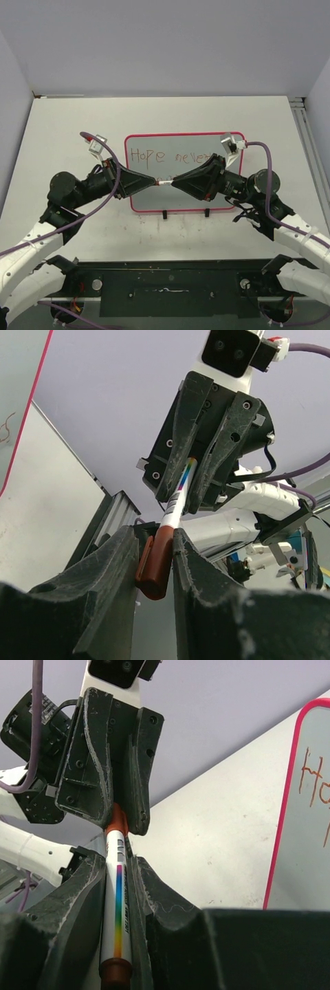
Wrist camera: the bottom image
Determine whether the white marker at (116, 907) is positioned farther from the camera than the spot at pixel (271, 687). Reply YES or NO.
NO
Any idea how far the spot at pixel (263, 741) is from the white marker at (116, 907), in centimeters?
around 73.7 centimeters
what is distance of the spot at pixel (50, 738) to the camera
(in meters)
around 0.293 meters
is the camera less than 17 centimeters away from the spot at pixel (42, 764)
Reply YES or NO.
NO
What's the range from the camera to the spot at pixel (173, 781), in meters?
around 0.812 meters
